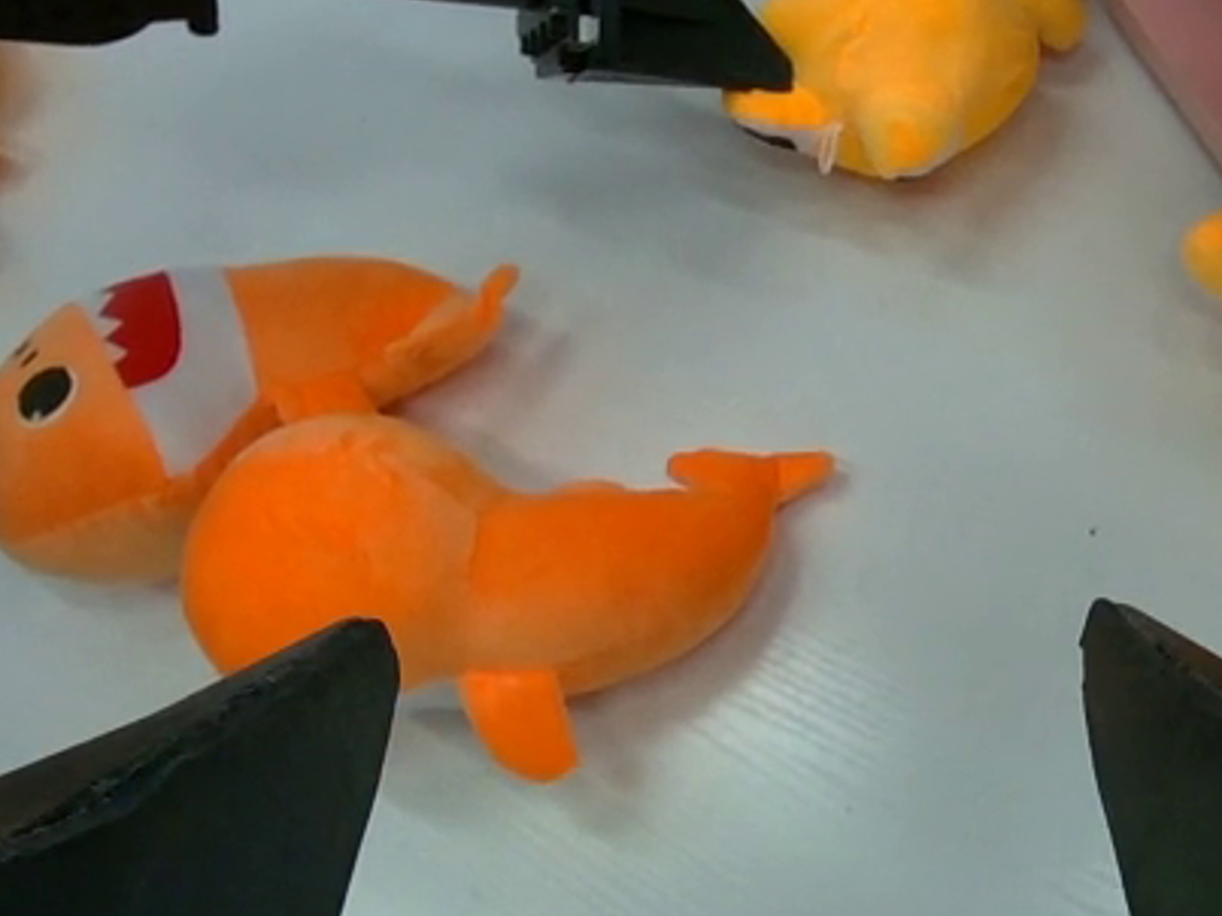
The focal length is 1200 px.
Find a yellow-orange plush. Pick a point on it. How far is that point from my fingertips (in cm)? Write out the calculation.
Where the fingertips would meet: at (734, 640), depth ≈ 14.9 cm
Yellow-orange plush: at (532, 599), depth ≈ 39.3 cm
Ahead = object depth - fingertip depth = 39.3 - 14.9 = 24.4 cm
Right of the fingertips ≈ -7.5 cm
Down from the fingertips ≈ 1.8 cm
Distance = √(ahead² + right² + down²) = √(24.4² + (-7.5)² + 1.8²) = 25.6 cm
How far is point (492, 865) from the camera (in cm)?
42.8
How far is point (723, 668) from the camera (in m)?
0.440
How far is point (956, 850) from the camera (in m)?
0.401
